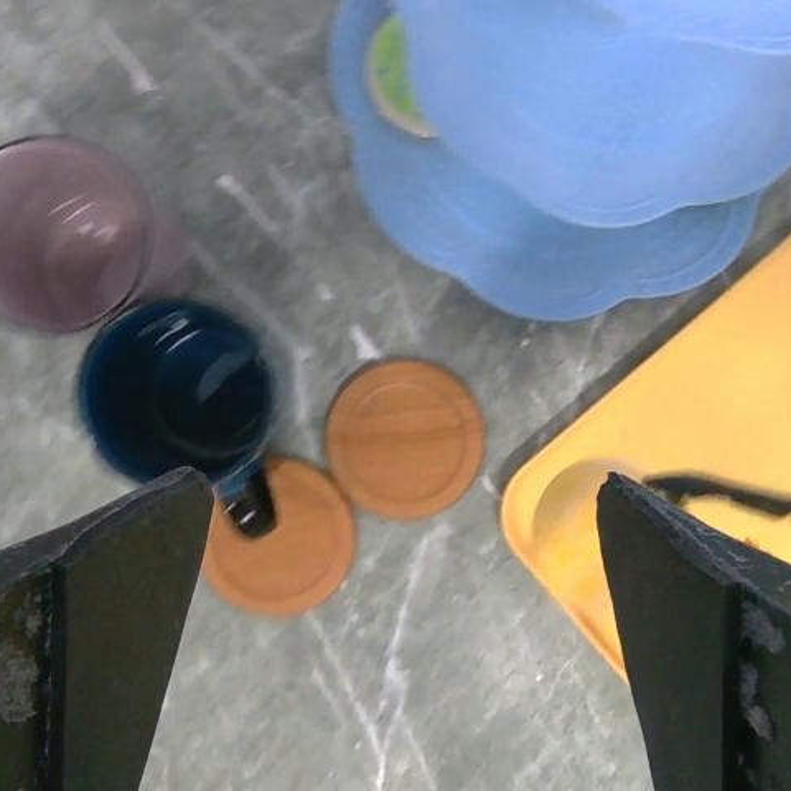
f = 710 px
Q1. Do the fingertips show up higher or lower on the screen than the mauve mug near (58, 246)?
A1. lower

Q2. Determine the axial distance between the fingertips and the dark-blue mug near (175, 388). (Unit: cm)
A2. 17.2cm

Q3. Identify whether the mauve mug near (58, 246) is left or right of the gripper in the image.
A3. left

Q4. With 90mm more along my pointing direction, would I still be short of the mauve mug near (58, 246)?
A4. yes

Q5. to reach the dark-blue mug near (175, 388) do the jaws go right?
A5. no

